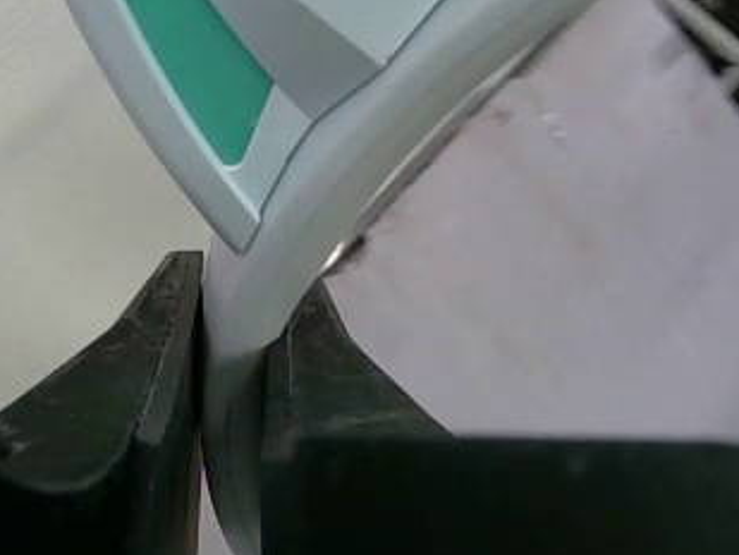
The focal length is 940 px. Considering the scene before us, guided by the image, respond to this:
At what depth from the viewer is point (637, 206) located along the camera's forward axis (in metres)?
0.478

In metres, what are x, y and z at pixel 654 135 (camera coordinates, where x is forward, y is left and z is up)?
(0.483, -0.143, 0.072)

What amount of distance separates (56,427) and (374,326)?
34.3cm

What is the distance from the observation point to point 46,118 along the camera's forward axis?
0.365 meters

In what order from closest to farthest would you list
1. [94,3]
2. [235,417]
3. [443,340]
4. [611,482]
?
[611,482]
[94,3]
[235,417]
[443,340]

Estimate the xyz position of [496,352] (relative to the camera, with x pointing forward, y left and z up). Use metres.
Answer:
(0.446, -0.057, -0.034)

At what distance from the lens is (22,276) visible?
36.2 centimetres

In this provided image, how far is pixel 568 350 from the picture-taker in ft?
1.511

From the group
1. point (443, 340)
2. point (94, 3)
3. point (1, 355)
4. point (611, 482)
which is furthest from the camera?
point (443, 340)

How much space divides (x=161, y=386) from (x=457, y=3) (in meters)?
0.045

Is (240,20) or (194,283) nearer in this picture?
(240,20)

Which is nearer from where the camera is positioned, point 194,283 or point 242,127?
point 242,127

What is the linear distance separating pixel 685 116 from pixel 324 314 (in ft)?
1.376

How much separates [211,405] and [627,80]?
1.343 ft

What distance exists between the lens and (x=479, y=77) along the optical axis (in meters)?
0.087

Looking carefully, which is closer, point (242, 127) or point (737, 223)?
point (242, 127)

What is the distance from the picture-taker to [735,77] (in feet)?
1.656

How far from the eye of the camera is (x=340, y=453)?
37 millimetres

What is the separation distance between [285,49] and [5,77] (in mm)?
312

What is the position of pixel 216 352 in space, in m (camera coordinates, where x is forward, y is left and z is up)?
(0.108, 0.018, -0.008)

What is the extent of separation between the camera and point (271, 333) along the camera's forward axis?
10.6 centimetres

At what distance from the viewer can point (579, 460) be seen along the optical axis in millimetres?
37
